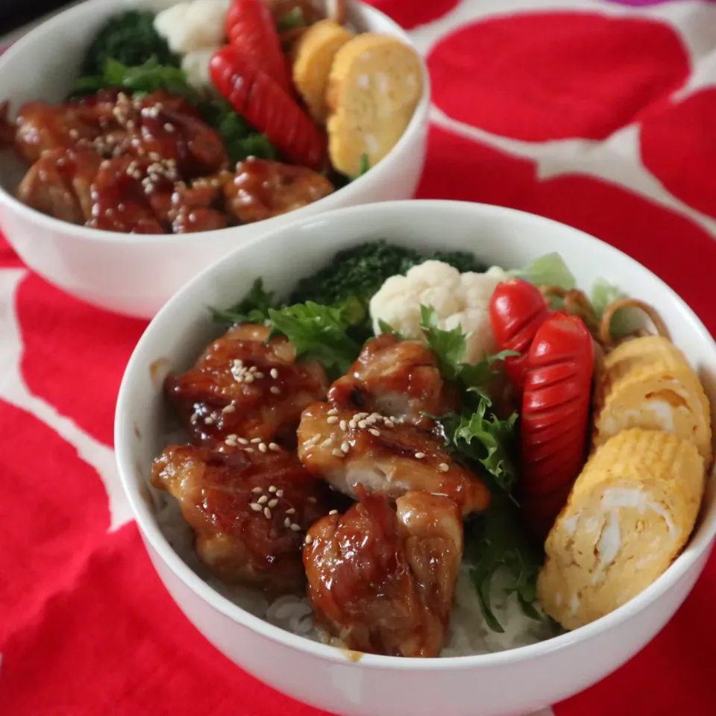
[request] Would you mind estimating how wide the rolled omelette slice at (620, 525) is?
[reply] 2.9 cm
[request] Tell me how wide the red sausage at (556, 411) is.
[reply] 1.7 cm
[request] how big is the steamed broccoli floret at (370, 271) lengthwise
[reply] 5.5 cm
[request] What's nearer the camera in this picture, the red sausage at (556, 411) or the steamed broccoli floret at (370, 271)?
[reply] the red sausage
